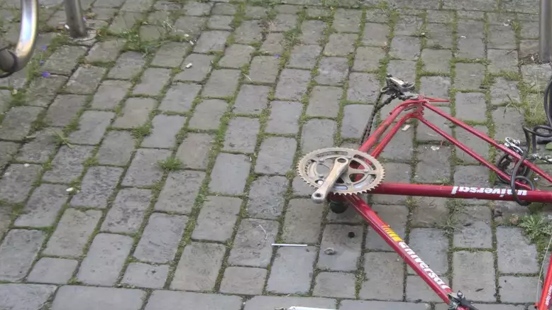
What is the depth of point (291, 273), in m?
3.80
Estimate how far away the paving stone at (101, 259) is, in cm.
386.1
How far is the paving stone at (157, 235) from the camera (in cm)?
398.2
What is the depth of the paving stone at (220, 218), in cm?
409.4
